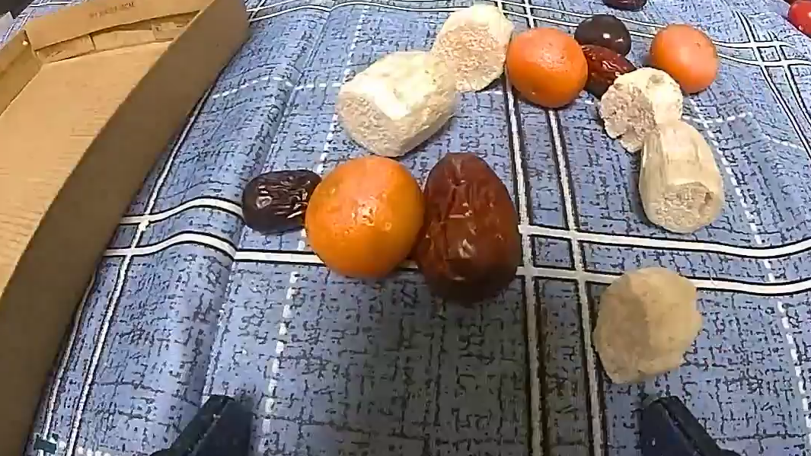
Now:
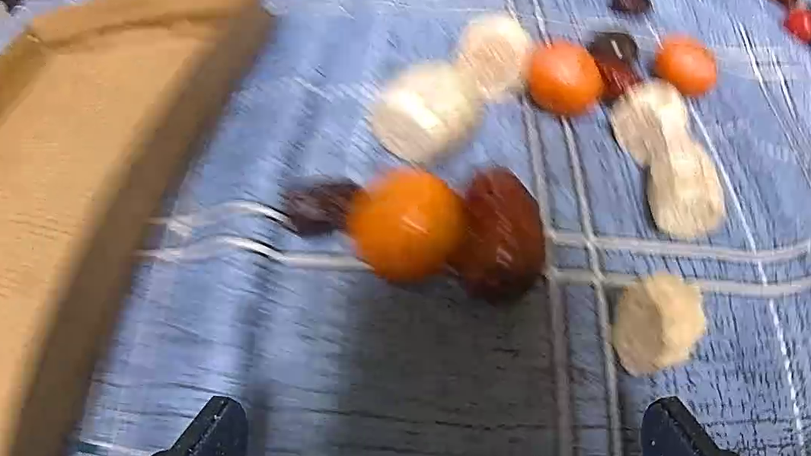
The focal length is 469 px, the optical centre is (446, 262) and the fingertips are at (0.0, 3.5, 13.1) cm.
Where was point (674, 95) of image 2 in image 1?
[668, 82]
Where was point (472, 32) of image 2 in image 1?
[452, 23]
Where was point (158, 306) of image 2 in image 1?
[118, 304]
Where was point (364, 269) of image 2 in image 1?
[322, 266]
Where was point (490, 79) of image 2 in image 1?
[470, 70]
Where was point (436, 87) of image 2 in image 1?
[407, 77]
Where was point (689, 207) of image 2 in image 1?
[685, 198]
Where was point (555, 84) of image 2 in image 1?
[537, 71]
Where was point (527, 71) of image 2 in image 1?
[508, 60]
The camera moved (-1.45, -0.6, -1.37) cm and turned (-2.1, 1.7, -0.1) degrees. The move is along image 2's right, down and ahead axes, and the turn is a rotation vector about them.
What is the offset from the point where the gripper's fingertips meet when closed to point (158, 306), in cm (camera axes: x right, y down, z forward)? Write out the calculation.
Same point in image 1: (118, 304)
Lens distortion: too large to triangulate
Depth by eye ≈ 13.7 cm
Right of the camera ≈ -9.7 cm
Down from the camera ≈ 1.5 cm
Offset = (right, down, depth) − fingertips = (-9.7, 1.5, 13.7) − (0.0, 3.5, 13.1) = (-9.7, -2.0, 0.6) cm
Between the fingers? no
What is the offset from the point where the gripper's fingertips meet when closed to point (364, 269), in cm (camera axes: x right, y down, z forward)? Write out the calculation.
Same point in image 1: (322, 266)
Lens distortion: small
Without the rotation = (322, 266) rotated by (2.1, -1.7, 0.1) degrees = (307, 249)
Shift in x = 307 − 364 = -57 px
Pixels from centre = 307 − 446 = -139 px
Depth = (focal length × move right − pixels from centre × move ahead) ÷ shift = (469 × (-1.45) − (-139) × (-1.37)) ÷ (-57) = (-680.05 − 190.43) ÷ (-57) = -870.48 ÷ (-57) = 15.3 cm
Right of the camera = (x − centre x) × depth ÷ focal length = (364 − 446) × 15.3 ÷ 469 = -2.7 cm
Down from the camera = (y − centre y) × depth ÷ focal length = (269 − 262) × 15.3 ÷ 469 = 0.2 cm
Offset = (right, down, depth) − fingertips = (-2.7, 0.2, 15.3) − (0.0, 3.5, 13.1) = (-2.7, -3.3, 2.2) cm
Between the fingers? no
